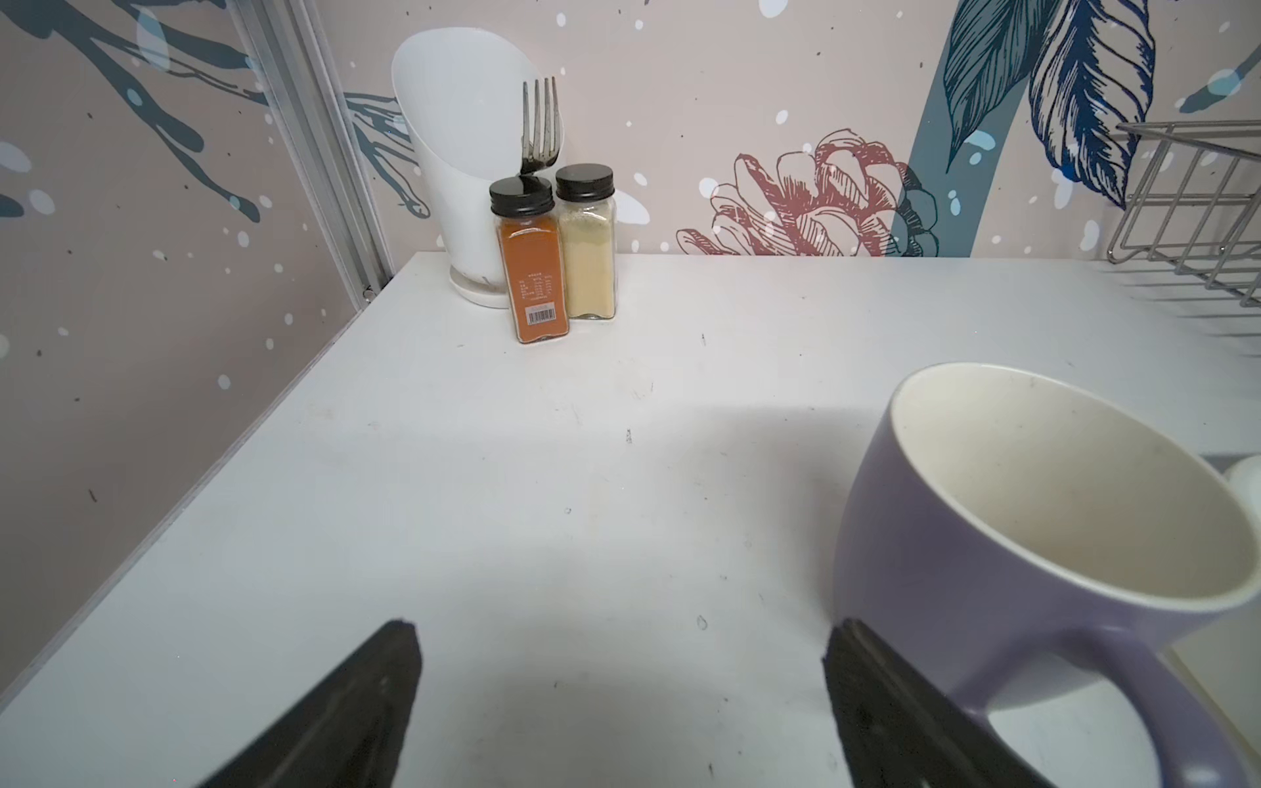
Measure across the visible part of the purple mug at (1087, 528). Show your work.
Real span ≈ 8.8 cm
Edge pixels: (1024, 703), (1129, 415)
Span in the image = sqrt((1129 - 1024)^2 + (703 - 415)^2) = 307 px
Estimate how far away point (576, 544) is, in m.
0.220
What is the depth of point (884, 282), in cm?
42.1
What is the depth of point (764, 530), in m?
0.225
